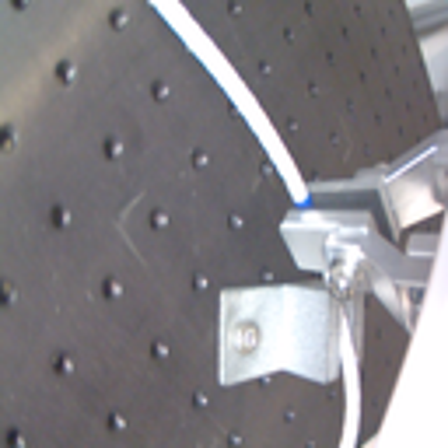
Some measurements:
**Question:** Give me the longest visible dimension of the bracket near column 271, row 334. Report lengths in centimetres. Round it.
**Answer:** About 5 centimetres.

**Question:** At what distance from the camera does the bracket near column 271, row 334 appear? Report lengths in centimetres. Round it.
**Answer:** About 16 centimetres.

